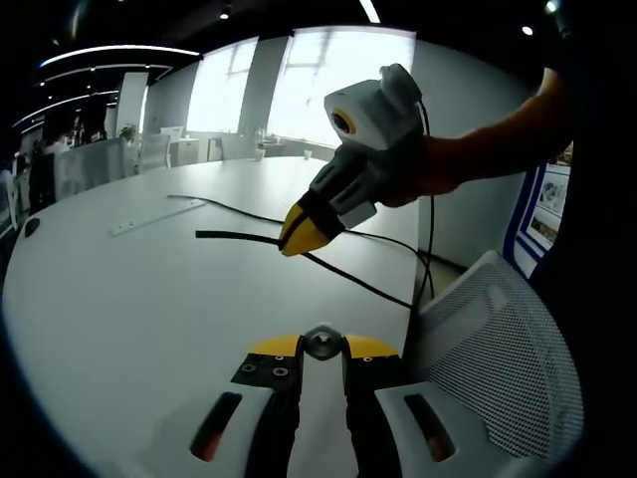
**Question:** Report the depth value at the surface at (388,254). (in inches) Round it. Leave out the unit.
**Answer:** 19

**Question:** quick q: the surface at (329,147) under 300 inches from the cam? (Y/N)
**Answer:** Y.

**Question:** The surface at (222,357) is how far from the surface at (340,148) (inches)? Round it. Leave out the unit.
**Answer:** 10

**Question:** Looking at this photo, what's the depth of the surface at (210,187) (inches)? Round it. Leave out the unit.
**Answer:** 26

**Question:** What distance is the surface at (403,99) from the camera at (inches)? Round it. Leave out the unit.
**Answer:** 5

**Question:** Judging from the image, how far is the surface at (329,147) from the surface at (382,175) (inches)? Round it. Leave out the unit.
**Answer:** 105

